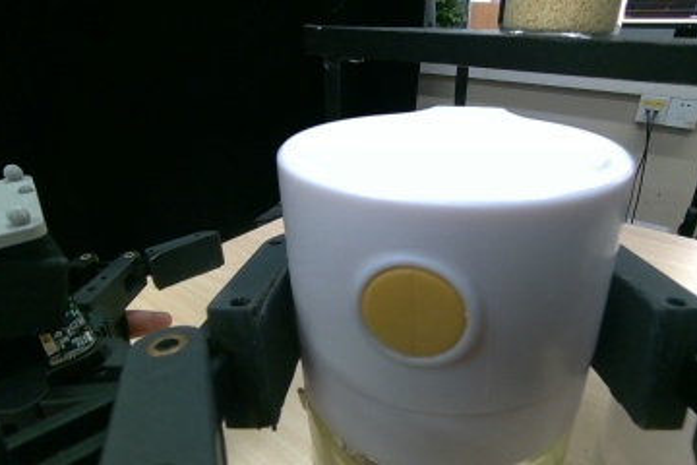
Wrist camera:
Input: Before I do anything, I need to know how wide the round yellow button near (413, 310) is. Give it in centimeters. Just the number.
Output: 1.2
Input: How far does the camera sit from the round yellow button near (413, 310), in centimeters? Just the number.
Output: 4.8
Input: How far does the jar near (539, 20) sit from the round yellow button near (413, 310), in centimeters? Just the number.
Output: 18.8
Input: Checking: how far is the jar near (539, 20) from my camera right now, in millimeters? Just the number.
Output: 191
